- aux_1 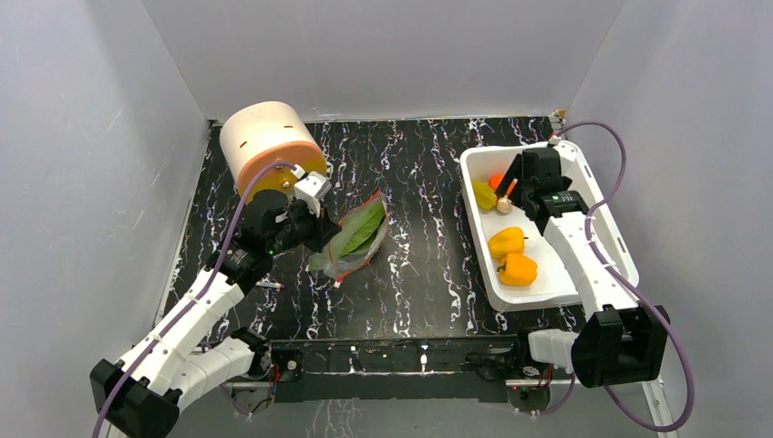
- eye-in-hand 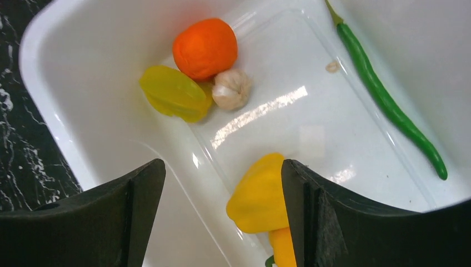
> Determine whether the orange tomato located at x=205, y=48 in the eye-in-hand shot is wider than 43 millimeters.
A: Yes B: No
A
